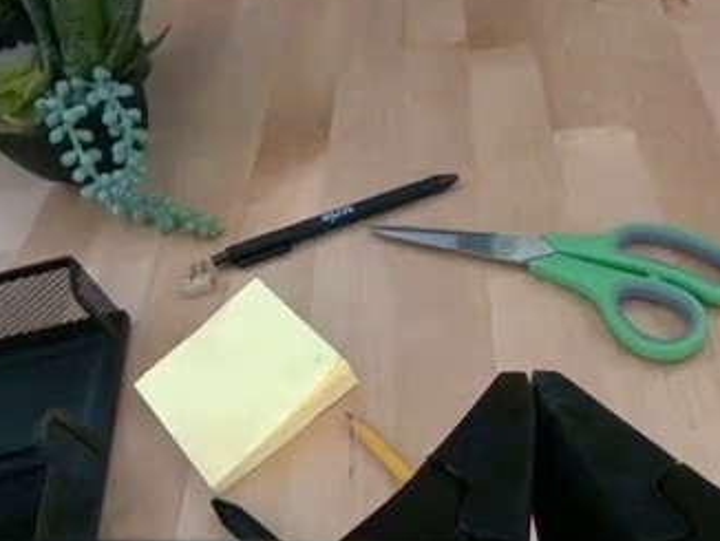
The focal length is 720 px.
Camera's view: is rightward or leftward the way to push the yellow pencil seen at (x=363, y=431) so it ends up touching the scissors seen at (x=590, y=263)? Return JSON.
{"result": "rightward"}
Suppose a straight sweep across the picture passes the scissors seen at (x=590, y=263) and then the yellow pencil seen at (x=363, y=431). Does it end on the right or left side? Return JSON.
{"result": "left"}
